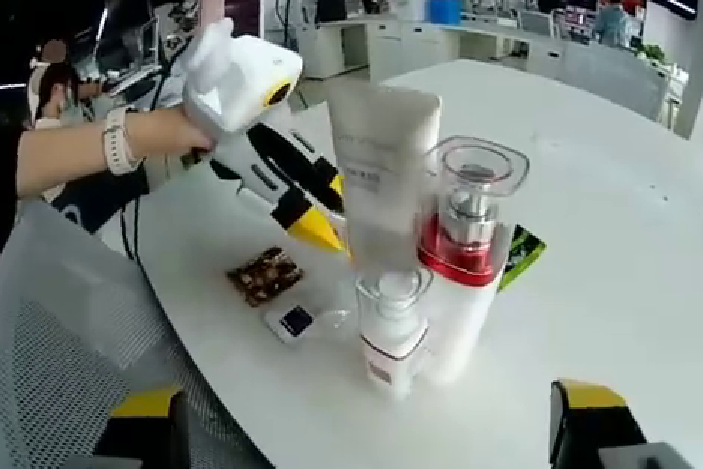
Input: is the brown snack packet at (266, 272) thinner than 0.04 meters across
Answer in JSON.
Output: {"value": false}
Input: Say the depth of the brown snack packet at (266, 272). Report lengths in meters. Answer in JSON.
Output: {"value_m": 0.299}
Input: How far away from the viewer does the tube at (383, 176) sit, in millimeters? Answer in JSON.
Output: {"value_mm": 139}
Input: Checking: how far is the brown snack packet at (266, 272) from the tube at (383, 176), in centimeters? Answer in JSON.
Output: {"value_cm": 20.0}
